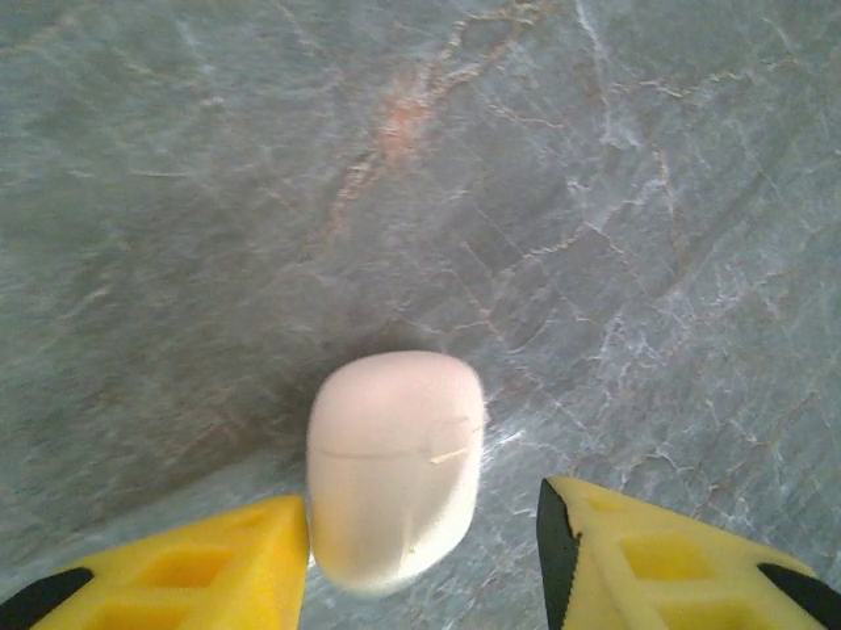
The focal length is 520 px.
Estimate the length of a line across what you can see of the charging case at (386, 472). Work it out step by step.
Physical size ~ 3.6 cm
Edges: (306, 472), (478, 472)
Apparent size = 478 - 306 = 172 px
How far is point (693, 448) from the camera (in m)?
0.172
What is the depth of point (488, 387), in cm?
13.5
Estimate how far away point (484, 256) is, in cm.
13.0
